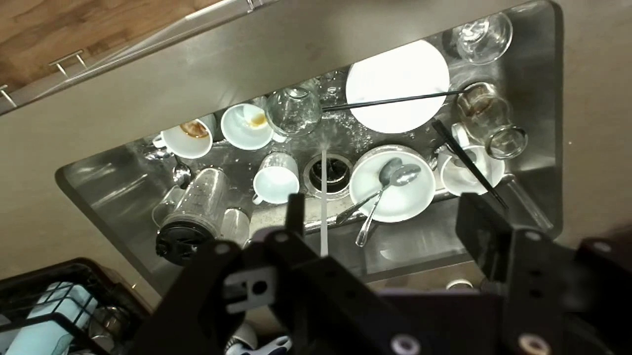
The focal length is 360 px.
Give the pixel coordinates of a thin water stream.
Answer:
(324, 197)

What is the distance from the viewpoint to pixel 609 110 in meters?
0.47

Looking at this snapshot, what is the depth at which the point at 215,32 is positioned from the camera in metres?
0.42

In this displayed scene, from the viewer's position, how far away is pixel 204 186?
711mm

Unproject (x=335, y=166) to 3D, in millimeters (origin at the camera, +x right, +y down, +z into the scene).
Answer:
(36, -24, 760)

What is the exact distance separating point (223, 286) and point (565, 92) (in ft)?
1.67

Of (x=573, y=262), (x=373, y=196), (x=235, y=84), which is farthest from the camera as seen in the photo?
(x=373, y=196)

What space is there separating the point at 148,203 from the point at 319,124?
1.301ft

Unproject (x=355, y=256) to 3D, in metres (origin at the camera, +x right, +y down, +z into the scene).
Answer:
(0.075, 0.160, 0.740)

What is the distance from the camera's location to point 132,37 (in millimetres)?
1321

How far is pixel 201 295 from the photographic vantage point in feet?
0.30

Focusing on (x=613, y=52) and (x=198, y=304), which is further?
(x=613, y=52)

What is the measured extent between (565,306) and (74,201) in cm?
66.8

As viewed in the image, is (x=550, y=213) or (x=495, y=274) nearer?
(x=495, y=274)

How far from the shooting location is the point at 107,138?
1.666ft

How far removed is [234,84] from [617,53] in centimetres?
45.8

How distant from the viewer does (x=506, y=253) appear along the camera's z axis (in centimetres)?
12.7

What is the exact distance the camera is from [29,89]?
51.5 cm
